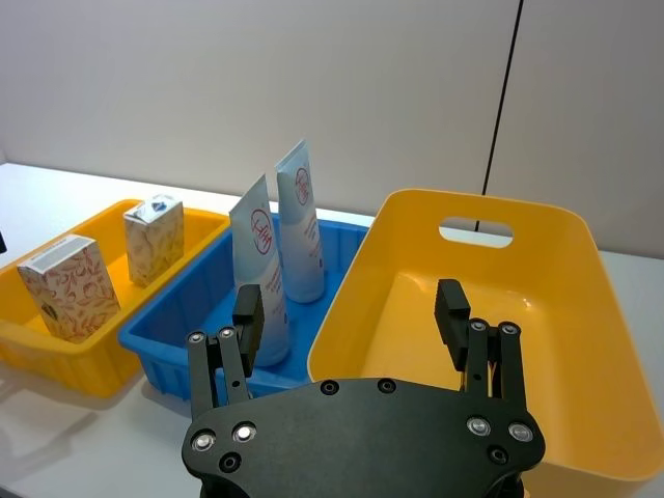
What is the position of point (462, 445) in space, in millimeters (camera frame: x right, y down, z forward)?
(33, 50, 103)

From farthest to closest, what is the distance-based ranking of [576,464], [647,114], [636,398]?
[647,114]
[576,464]
[636,398]

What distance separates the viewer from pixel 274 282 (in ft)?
1.118

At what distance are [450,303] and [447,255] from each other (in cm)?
31.0

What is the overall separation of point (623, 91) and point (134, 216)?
545mm

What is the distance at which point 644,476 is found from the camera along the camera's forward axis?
184 millimetres

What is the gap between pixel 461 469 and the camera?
0.098m

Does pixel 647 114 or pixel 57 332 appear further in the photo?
pixel 647 114

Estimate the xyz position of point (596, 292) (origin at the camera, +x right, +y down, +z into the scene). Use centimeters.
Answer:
(20.4, 3.5, 31.4)

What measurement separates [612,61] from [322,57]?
0.332 meters

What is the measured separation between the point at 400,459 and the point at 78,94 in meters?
0.781

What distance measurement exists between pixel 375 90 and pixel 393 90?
24 millimetres

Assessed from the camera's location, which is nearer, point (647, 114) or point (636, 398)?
point (636, 398)

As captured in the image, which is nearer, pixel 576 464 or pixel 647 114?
pixel 576 464

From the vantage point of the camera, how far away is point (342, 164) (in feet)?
1.981

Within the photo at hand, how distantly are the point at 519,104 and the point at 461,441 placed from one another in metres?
0.479

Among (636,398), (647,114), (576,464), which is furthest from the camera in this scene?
(647,114)

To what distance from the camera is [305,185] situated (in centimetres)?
39.9

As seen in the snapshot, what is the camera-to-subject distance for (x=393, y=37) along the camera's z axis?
48.8cm

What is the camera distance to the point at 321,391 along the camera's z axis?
0.120 meters

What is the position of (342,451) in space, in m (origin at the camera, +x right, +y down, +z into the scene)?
(0.002, 0.052, 0.103)

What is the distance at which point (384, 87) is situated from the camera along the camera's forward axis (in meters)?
0.523

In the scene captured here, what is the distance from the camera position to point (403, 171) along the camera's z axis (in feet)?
1.910
